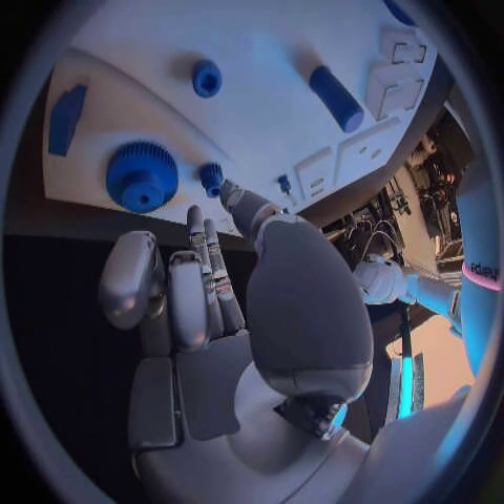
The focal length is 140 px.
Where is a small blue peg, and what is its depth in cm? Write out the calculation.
Location: (213, 175)
Edge pixels: (201, 183), (224, 177)
Size in pixels = √((224 − 201)² + (183 − 177)²) = 24 px
Actual size ≈ 2.1 cm
Depth = focal length × actual size / size in pixels = 140 × 2.1 / 24 = 12.2 cm
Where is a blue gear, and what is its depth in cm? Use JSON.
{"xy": [141, 175], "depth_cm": 7.8}
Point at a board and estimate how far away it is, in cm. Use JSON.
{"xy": [264, 96], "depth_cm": 7.1}
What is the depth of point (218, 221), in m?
0.226
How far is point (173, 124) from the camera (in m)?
0.073
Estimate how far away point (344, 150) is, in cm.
14.8
